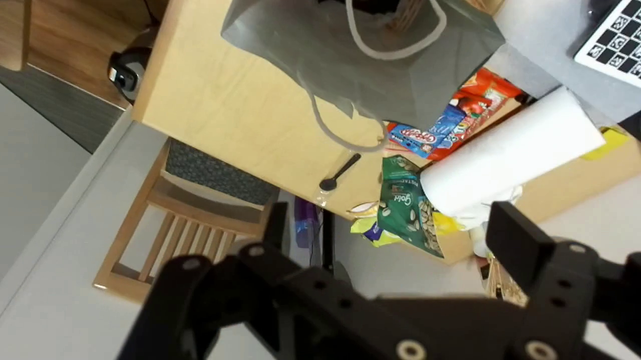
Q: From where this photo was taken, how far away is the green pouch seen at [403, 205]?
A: 0.719m.
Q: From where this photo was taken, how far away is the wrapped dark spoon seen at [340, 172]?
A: 0.793m.
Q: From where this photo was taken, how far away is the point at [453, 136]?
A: 0.639m.
